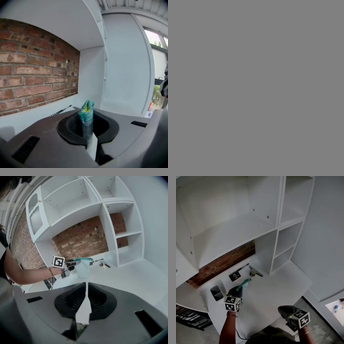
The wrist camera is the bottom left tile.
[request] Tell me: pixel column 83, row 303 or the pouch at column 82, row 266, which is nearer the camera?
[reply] pixel column 83, row 303
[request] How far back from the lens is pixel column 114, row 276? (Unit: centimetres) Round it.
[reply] 32 cm
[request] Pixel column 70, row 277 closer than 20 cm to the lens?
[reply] nope
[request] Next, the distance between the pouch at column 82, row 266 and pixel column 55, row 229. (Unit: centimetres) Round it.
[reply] 44 cm
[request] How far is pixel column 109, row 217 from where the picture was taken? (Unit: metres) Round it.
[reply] 0.24 m
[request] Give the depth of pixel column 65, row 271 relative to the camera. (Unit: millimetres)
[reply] 308 mm
